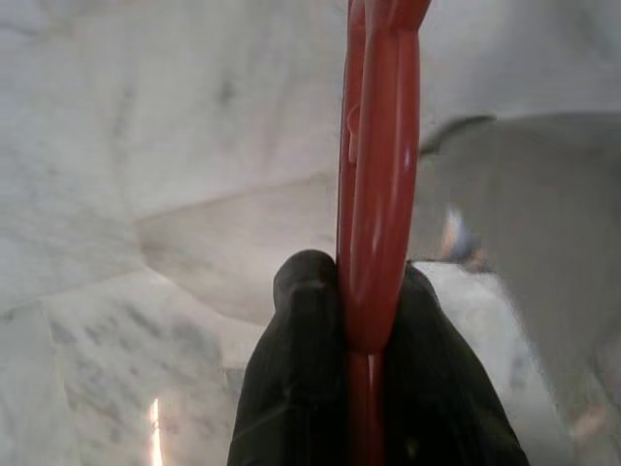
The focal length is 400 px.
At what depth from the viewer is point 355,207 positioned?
0.205ft

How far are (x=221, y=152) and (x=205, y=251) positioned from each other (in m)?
0.162

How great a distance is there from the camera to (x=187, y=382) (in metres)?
0.692

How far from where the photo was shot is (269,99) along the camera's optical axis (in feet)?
1.921

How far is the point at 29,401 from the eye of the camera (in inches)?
29.39

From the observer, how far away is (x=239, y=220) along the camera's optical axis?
62.3 cm

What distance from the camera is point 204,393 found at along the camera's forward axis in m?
0.694

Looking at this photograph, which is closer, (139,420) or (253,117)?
(253,117)

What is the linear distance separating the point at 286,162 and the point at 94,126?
1.056 feet

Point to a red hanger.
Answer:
(378, 193)

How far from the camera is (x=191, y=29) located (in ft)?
1.911

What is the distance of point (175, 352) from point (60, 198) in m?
0.327

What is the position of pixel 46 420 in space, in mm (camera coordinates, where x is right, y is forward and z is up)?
(-526, 750, -355)

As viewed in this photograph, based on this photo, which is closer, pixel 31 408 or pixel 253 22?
pixel 253 22

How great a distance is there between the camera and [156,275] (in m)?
0.658

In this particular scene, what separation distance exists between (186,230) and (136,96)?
0.226m

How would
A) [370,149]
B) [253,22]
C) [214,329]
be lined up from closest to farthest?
[370,149]
[253,22]
[214,329]

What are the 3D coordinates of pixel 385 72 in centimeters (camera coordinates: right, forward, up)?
(1.0, 5.9, 2.5)
